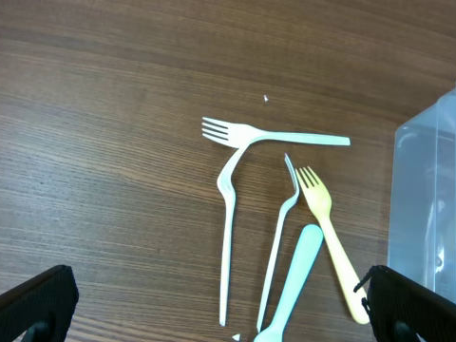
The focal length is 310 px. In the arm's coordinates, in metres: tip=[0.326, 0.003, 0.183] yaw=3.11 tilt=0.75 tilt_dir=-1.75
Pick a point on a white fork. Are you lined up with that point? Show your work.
White fork: at (235, 136)
Where the gripper would land, going straight down: (193, 267)
Offset right in the picture: about 0.039 m
Offset up in the picture: about 0.131 m
Picture right, in the arm's axes = (cos(yaw), sin(yaw)) = (cos(3.11), sin(3.11)) = (-1.000, 0.032)
Picture up, in the arm's axes = (-sin(yaw), cos(yaw)) = (-0.032, -1.000)
Move = offset right * picture right + offset up * picture up = 0.039 * (-1.000, 0.032) + 0.131 * (-0.032, -1.000) = (-0.043, -0.130) m
New position = tip + move = (0.326, 0.003) + (-0.043, -0.130) = (0.283, -0.127) m
Distance to move = sqrt((-0.043)^2 + (-0.130)^2) = 0.137 m
Lined up (within 0.02 m)? 0.137 >= 0.02, so no
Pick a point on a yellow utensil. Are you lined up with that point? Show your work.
Yellow utensil: at (316, 195)
Where the gripper would land, going straight down: (193, 267)
Offset right in the picture: about 0.123 m
Offset up in the picture: about 0.071 m
Picture right, in the arm's axes = (cos(yaw), sin(yaw)) = (cos(3.11), sin(3.11)) = (-1.000, 0.032)
Picture up, in the arm's axes = (-sin(yaw), cos(yaw)) = (-0.032, -1.000)
Move = offset right * picture right + offset up * picture up = 0.123 * (-1.000, 0.032) + 0.071 * (-0.032, -1.000) = (-0.125, -0.067) m
New position = tip + move = (0.326, 0.003) + (-0.125, -0.067) = (0.201, -0.064) m
Distance to move = sqrt((-0.125)^2 + (-0.067)^2) = 0.142 m
Lined up (within 0.02 m)? 0.142 >= 0.02, so no
